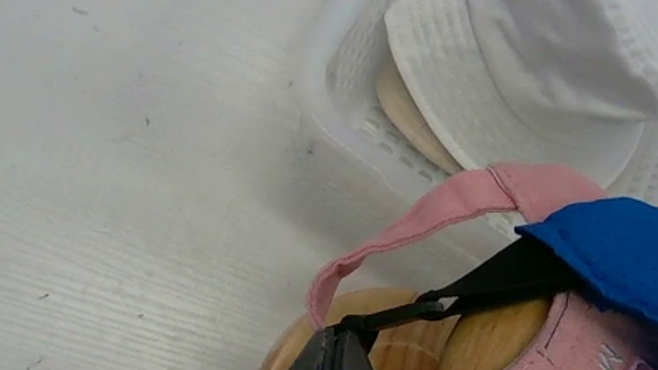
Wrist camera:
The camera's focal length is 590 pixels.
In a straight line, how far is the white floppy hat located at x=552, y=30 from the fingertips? around 0.22 metres
